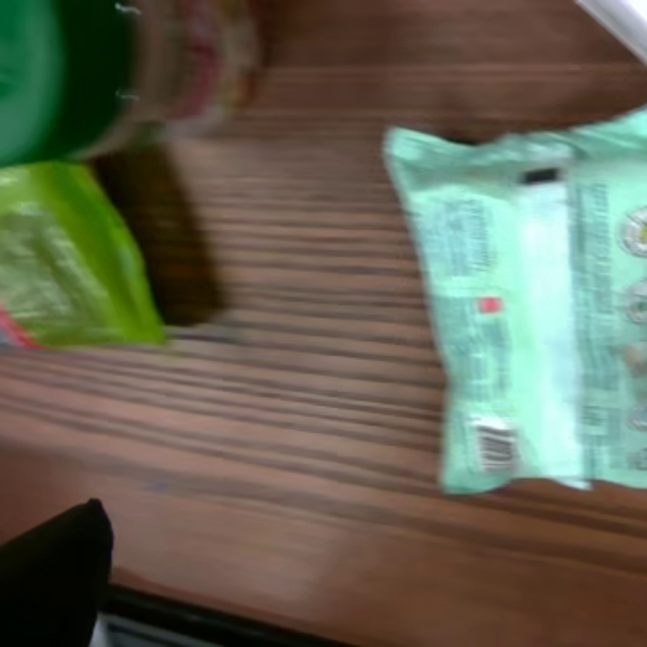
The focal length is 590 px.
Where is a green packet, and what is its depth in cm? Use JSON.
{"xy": [545, 209], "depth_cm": 15.3}
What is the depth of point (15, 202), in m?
0.207
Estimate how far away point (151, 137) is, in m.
0.163
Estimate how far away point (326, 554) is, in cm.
27.4
